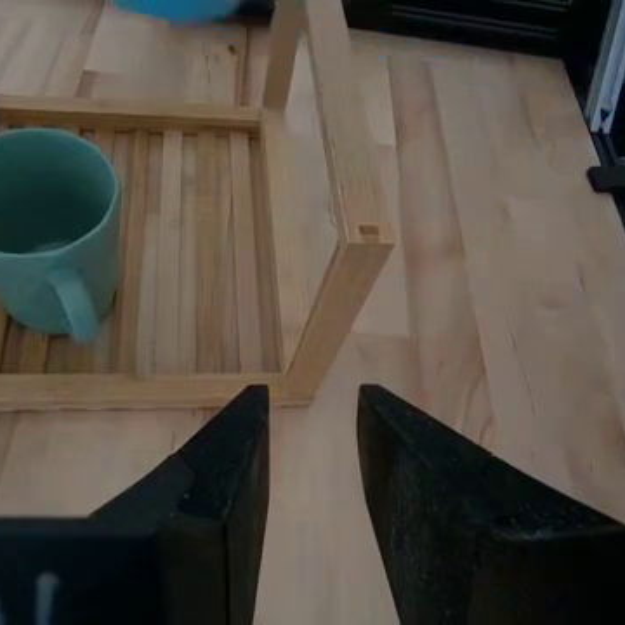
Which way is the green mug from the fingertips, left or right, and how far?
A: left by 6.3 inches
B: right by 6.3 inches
A
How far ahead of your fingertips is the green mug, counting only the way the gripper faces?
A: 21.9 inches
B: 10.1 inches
B
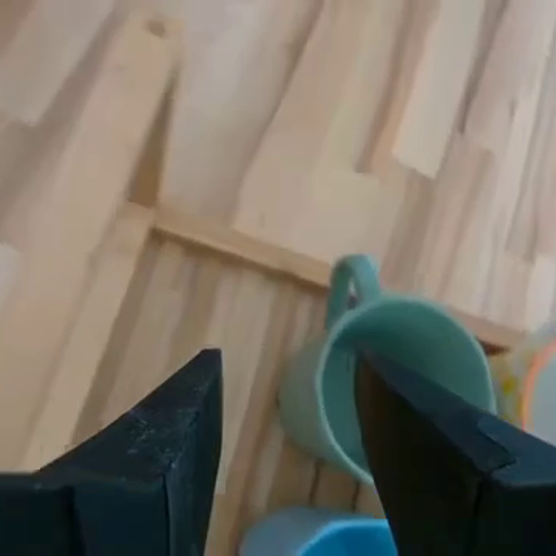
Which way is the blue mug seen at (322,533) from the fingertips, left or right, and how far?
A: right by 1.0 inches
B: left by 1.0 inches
A
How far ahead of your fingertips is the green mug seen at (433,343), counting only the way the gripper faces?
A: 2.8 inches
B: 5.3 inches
B
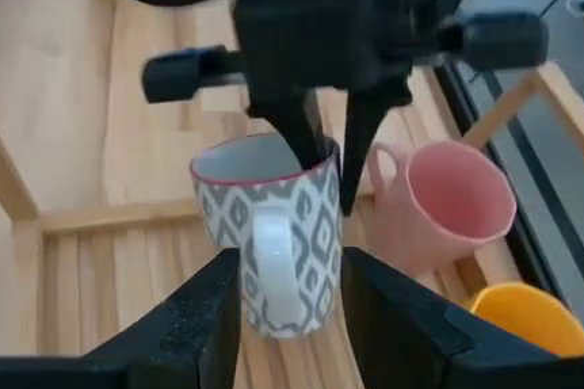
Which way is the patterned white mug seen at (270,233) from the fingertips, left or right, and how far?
Left by 0.1 inches.
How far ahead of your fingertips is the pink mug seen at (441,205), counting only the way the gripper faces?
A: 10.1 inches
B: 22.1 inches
A
